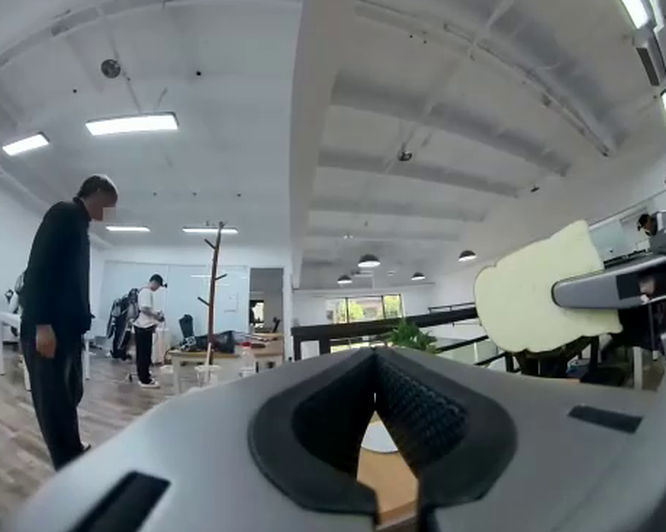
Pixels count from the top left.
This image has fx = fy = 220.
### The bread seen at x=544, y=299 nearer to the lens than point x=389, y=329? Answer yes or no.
Yes.

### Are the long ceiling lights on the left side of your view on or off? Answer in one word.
On

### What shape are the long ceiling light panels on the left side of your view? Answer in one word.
Rectangular

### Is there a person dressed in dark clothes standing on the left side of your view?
Yes, there is.

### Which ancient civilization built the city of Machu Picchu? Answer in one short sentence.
The Inca built Machu Picchu.

